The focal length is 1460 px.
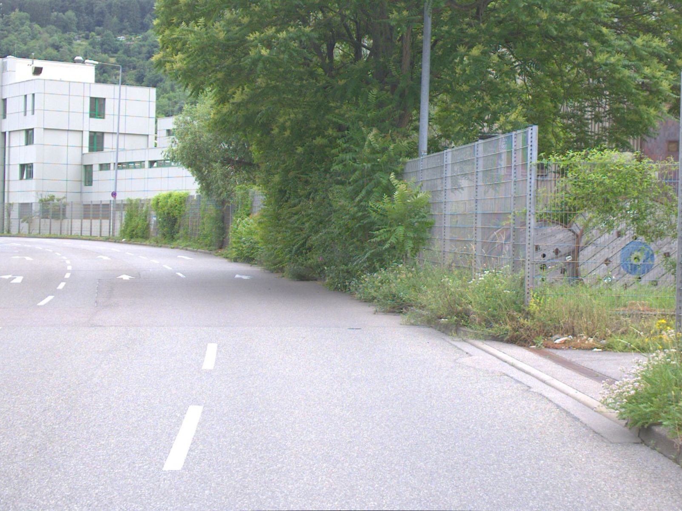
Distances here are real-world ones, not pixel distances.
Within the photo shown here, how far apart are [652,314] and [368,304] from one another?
950 cm

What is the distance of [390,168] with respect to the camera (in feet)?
92.2

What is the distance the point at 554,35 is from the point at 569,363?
1643 centimetres

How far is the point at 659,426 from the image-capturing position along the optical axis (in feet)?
32.2

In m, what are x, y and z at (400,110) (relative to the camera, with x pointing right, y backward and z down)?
(1.18, -29.02, -2.86)

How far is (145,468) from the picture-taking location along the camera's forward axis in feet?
30.7

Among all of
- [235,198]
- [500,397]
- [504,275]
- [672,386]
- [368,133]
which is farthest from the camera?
[235,198]

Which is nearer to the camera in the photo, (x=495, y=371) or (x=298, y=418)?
(x=298, y=418)

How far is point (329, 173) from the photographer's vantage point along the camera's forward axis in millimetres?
36120

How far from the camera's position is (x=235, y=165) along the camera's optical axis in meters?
61.5

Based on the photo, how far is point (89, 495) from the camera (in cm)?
841

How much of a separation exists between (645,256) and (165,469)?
13141 millimetres

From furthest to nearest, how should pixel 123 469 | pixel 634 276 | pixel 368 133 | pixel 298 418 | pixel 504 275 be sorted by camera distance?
pixel 368 133 > pixel 634 276 > pixel 504 275 > pixel 298 418 > pixel 123 469

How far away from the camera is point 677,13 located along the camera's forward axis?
29489mm

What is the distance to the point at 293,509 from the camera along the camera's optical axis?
8.07 meters

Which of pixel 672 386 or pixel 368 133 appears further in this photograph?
pixel 368 133

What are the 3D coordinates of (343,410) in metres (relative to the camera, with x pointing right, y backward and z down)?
(0.02, -12.10, 1.28)

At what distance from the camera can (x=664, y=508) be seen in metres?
8.01

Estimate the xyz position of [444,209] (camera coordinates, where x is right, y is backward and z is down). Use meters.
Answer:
(1.78, -25.06, -0.79)

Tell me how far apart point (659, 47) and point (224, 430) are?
66.2 feet

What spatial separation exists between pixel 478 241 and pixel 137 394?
9835mm

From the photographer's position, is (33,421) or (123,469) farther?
(33,421)

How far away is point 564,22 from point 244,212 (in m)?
36.3
